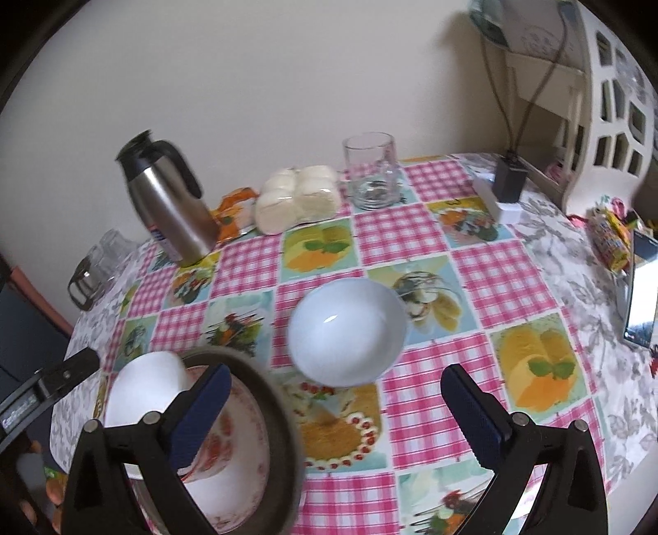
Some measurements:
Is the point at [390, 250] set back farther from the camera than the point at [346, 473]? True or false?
true

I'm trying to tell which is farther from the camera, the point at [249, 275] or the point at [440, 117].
point at [440, 117]

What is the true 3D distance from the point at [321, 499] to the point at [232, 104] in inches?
26.2

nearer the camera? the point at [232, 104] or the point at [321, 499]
point at [321, 499]

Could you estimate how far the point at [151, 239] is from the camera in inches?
23.5

